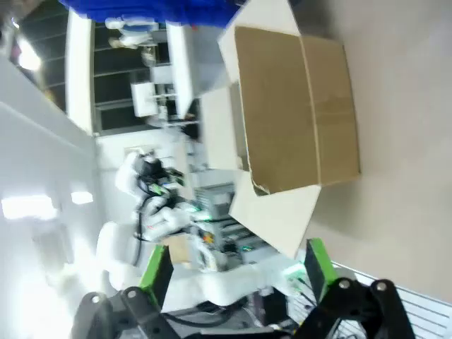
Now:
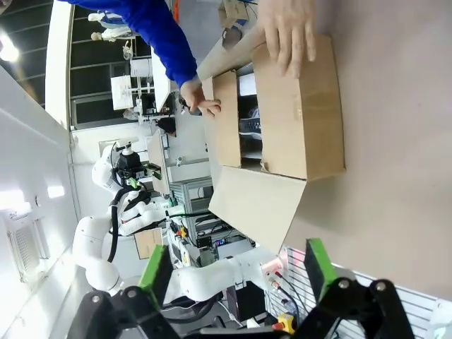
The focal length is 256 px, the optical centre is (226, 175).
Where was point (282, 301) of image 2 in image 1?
[305, 307]
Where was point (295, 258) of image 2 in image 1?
hidden
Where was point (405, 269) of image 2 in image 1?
[419, 274]
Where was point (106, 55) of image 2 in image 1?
[128, 62]
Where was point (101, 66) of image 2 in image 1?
[124, 73]
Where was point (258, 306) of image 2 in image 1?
[282, 312]
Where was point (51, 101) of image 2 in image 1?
[74, 108]
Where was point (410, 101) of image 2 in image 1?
[422, 104]
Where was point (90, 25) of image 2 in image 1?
[111, 33]
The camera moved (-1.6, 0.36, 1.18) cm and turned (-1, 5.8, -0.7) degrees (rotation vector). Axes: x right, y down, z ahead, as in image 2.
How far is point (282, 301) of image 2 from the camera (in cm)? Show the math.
Match in image 1: (305, 307)
Lens distortion: too large to triangulate
Estimated depth ≈ 92.3 cm
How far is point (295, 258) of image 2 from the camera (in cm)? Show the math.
Match in image 1: hidden, so can't triangulate
Estimated depth ≈ 84.5 cm
